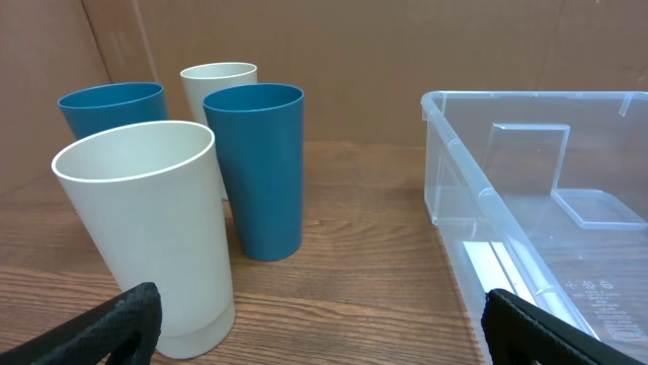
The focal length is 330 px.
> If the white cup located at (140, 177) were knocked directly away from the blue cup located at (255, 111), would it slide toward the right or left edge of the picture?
left
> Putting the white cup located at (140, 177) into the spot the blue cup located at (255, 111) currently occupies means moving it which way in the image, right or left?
right
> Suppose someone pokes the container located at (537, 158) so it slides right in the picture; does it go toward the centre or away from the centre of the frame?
away from the centre
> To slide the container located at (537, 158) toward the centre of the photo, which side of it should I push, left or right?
right
